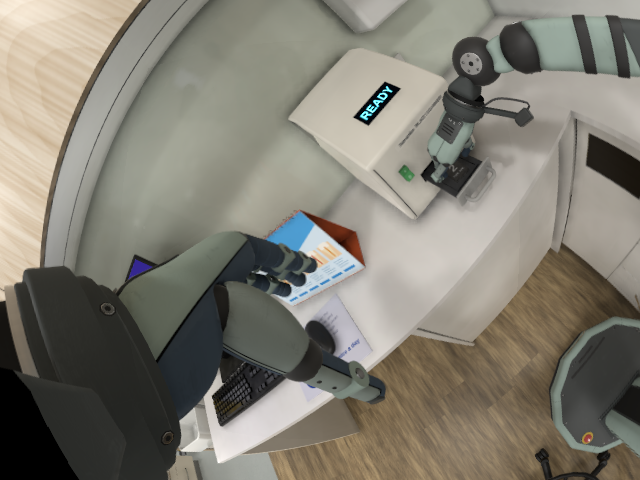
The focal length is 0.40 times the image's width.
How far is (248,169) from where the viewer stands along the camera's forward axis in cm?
59.8

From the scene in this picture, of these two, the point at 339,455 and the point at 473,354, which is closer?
the point at 473,354

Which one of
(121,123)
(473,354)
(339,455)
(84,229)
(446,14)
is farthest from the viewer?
(339,455)

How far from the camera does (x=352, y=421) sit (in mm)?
1251

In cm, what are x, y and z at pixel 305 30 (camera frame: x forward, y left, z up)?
(44.9, 3.4, 48.7)

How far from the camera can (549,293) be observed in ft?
2.744

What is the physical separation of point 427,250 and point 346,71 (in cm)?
41.3

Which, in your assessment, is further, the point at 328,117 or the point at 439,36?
the point at 439,36

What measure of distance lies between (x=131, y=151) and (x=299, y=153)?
42.2cm

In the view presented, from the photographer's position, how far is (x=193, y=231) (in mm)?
625

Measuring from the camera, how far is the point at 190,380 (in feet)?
0.172

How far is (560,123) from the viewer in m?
0.328

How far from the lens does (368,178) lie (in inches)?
18.71

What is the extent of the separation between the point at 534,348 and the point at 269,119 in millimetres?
1377

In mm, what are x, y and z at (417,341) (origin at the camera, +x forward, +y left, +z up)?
(1251, -536, -558)

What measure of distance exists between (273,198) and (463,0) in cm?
94.6

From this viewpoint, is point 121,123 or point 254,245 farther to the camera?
point 121,123

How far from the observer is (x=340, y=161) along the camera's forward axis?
1.952ft

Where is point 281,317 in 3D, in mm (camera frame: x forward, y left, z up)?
(82, 13, -26)

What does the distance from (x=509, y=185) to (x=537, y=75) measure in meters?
0.373

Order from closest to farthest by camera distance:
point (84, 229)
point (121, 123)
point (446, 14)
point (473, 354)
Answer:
point (121, 123) → point (84, 229) → point (446, 14) → point (473, 354)

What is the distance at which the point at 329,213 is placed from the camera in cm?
75.6

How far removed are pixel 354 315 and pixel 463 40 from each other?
0.547 m
